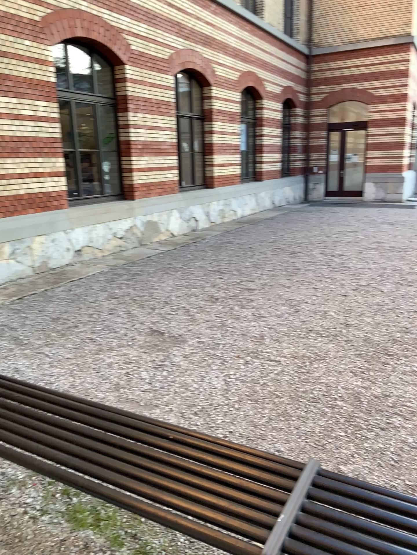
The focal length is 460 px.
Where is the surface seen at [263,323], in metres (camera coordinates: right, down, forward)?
(0.56, 0.52, 4.67)

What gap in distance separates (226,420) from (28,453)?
1.39m

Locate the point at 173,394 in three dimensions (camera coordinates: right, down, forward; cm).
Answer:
(-24, 89, 333)

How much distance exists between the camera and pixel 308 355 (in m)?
3.90

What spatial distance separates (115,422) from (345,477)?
3.35 ft

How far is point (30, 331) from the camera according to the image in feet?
14.9

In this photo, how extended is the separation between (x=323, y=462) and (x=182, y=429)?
97cm

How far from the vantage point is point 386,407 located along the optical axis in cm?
305

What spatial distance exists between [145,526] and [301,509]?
88 cm

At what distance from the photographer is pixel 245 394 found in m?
3.30

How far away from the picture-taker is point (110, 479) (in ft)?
5.58

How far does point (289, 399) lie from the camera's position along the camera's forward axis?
3.21m

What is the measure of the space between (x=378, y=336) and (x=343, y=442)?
1.74 metres

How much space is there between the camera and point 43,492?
7.72ft

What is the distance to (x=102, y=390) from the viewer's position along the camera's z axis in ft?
11.2

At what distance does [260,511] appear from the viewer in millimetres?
1554

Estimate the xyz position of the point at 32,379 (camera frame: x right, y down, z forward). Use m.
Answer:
(-1.35, 0.84, 3.56)
